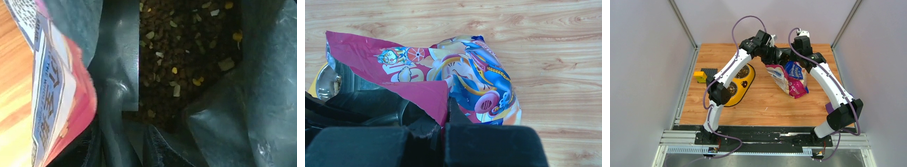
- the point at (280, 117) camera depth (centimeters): 17.3
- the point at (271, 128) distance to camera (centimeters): 17.7
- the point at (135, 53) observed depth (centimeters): 15.0
